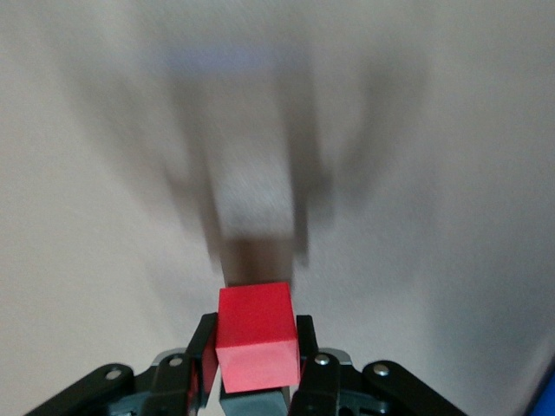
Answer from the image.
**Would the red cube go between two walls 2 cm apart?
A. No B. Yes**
A. No

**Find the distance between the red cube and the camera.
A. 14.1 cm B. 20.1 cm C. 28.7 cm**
A. 14.1 cm

